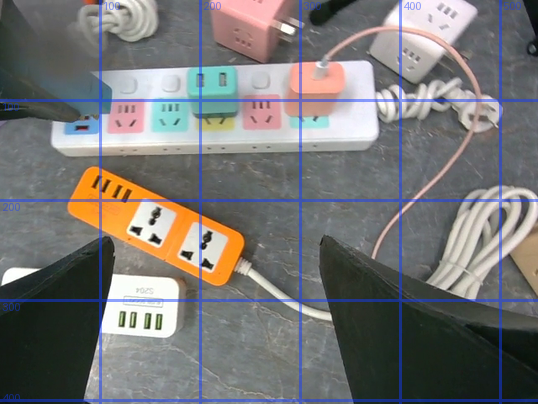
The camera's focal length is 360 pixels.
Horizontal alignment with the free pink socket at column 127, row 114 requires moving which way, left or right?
My answer: left.
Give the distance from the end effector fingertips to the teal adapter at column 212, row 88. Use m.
Around 0.175 m, I'd say.
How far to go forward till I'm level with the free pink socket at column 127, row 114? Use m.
0.197 m.
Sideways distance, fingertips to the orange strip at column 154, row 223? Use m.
Roughly 0.055 m to the left for the orange strip at column 154, row 223.
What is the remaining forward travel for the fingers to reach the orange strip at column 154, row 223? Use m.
Around 0.104 m to go.
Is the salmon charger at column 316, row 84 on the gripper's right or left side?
Looks like right.
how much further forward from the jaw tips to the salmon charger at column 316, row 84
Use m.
Roughly 0.169 m.
